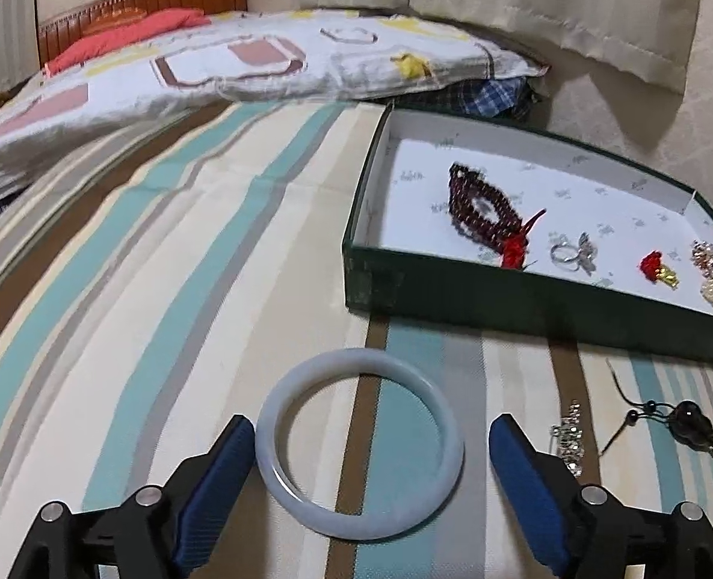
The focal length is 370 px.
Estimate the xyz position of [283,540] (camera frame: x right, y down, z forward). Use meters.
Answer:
(-0.023, 0.075, 0.092)

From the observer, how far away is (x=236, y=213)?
0.212 m

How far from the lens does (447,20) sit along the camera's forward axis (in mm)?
900

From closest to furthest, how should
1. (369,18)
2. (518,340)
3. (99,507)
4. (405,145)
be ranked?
(99,507) → (518,340) → (405,145) → (369,18)

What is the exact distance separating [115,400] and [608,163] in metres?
0.398

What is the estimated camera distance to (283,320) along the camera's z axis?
156 millimetres

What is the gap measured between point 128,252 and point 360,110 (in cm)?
27.5

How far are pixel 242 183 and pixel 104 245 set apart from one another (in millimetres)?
100

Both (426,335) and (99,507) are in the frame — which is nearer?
(99,507)

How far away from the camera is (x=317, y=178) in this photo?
9.62 inches

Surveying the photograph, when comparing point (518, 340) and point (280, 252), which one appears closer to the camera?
point (518, 340)

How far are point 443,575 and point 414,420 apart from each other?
56mm

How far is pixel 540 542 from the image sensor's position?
0.063m

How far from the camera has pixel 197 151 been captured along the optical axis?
11.14 inches

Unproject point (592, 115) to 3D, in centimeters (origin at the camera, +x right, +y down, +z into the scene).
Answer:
(60.7, -47.8, 75.5)

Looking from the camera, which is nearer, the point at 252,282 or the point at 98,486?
the point at 98,486

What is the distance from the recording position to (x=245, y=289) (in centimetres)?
16.8

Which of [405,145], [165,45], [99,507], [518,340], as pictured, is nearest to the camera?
[99,507]

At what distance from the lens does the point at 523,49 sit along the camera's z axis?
79.4 centimetres

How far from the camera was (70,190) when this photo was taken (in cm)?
26.0

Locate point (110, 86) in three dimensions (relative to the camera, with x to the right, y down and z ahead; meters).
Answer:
(-0.387, -0.329, 0.423)

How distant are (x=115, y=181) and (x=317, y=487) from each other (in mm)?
292

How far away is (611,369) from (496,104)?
763 mm
